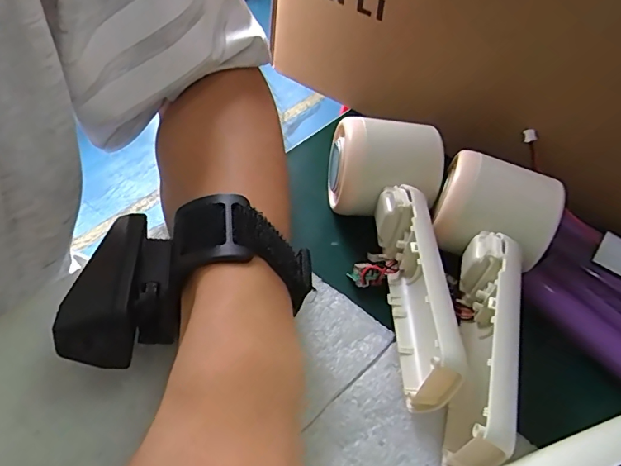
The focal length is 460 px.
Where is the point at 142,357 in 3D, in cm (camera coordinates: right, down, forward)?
(-7.6, 5.6, 20.4)

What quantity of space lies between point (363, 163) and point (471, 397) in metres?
0.125

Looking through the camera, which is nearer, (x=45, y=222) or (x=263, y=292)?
(x=263, y=292)

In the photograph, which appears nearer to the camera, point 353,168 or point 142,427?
point 142,427

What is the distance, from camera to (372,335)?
0.731ft

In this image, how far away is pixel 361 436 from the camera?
0.627 ft

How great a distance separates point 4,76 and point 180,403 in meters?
0.154

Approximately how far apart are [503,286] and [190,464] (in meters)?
0.143

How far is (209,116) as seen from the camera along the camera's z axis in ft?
0.767

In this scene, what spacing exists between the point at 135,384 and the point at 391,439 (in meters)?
0.111

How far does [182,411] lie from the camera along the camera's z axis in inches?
5.11

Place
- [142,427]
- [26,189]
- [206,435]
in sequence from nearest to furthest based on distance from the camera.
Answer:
[206,435], [142,427], [26,189]

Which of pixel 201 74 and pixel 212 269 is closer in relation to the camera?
pixel 212 269

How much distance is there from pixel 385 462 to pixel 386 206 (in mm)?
118

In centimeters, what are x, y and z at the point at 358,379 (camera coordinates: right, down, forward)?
(2.1, 6.5, 20.7)

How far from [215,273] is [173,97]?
0.133m

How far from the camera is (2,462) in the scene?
169 millimetres

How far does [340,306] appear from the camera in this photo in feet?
0.760

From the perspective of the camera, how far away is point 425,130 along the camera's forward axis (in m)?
0.264

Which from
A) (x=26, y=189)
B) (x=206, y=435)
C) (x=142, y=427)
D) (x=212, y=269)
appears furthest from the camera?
(x=26, y=189)

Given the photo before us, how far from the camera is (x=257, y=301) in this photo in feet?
0.538

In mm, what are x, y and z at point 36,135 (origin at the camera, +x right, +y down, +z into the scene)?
(-121, -43, 196)

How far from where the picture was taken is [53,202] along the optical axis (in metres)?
0.215
